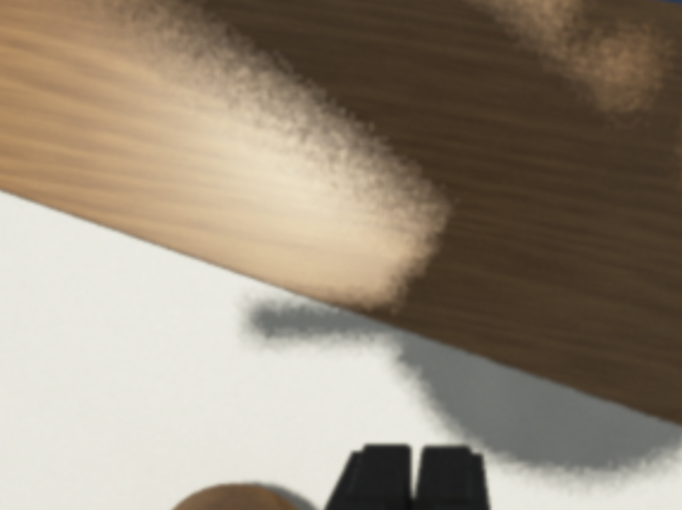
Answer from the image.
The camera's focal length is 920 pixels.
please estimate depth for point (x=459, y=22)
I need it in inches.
8.2 inches

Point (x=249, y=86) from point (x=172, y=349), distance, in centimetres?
6.7 centimetres

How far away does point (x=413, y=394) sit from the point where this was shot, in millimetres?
228 millimetres

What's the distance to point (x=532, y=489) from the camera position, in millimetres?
229 millimetres

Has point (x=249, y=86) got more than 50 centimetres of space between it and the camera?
no

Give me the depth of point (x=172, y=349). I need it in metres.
0.234 metres

